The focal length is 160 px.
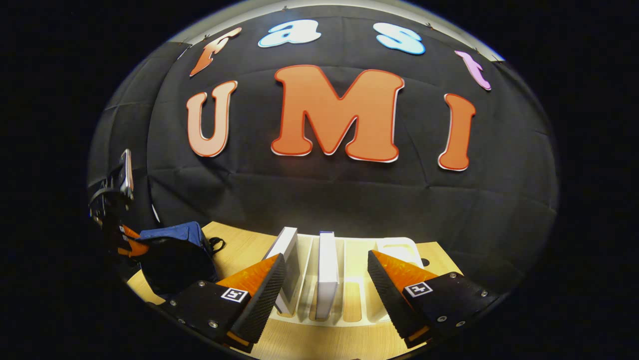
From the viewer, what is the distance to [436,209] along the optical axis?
1.534 feet

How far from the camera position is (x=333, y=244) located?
0.921ft

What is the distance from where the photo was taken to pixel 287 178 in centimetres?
48.1

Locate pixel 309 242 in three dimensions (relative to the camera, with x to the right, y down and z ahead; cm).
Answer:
(-3.0, 16.5, 37.7)

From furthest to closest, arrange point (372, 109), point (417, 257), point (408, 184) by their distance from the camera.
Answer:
1. point (408, 184)
2. point (372, 109)
3. point (417, 257)

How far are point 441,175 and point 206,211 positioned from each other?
95.7 centimetres

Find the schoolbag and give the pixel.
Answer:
(171,250)

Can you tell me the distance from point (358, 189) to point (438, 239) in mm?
485

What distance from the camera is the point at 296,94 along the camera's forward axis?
0.368m

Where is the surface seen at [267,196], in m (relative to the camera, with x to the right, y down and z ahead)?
(-0.182, 0.049, 0.521)

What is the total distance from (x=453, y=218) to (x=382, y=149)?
46.6 cm

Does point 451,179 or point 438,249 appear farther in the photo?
point 438,249

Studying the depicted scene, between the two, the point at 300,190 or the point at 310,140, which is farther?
the point at 300,190

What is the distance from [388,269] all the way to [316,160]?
1.246 feet

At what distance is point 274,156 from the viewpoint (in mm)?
450

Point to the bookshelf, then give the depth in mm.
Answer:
(399, 247), 330 mm

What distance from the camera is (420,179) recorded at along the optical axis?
1.400 feet

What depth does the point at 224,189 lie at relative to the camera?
52.7cm

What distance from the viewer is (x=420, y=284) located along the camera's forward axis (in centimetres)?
6.4
